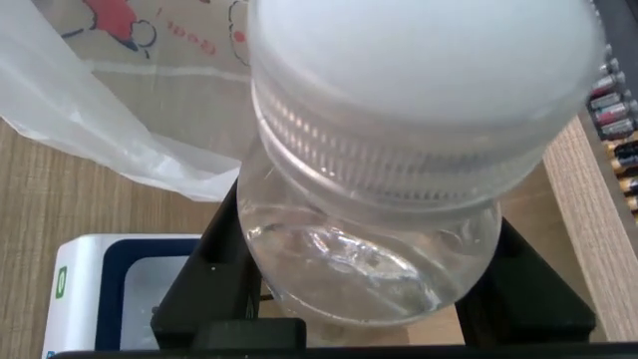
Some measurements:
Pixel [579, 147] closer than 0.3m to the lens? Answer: yes
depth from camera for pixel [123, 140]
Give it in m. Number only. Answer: 0.234
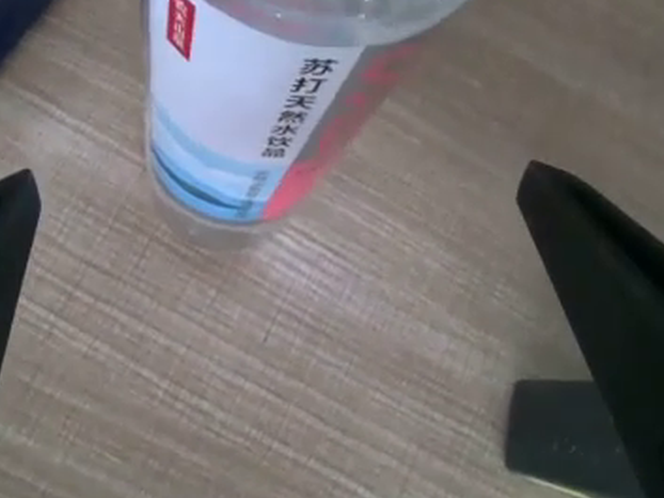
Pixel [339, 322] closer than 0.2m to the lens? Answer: no
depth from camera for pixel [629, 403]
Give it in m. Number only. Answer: 0.096
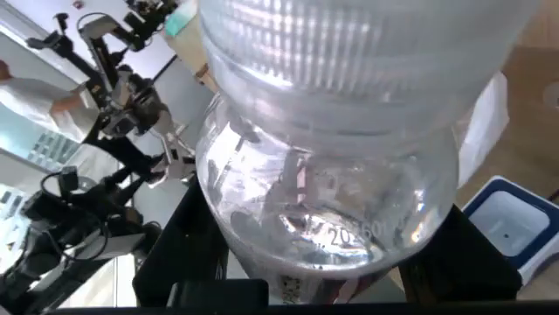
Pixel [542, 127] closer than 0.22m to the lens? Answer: no
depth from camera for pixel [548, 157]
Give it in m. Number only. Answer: 0.411
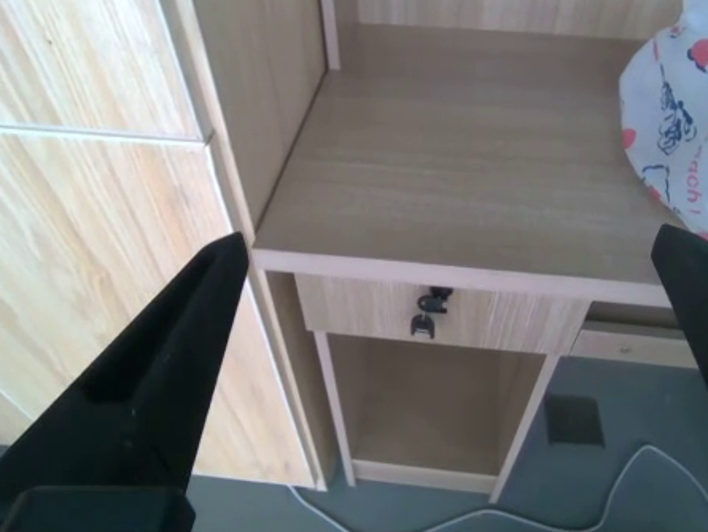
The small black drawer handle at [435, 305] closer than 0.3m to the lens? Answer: no
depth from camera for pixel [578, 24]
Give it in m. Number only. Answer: 0.687
